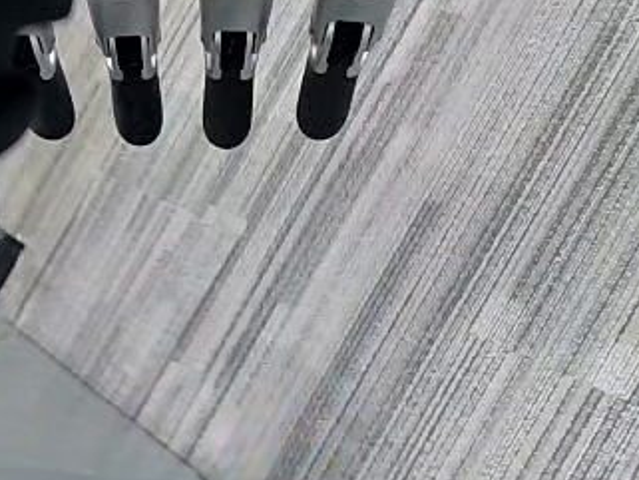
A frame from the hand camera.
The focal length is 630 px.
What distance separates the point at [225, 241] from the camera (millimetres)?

841 millimetres.

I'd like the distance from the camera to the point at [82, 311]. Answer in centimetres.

About 88.0 centimetres.

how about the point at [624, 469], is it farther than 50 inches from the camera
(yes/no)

No.

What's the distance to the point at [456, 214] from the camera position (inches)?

Maybe 29.5 inches.

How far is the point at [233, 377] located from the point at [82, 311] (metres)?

Roughly 0.284 metres.

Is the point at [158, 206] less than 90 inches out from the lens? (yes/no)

Yes.

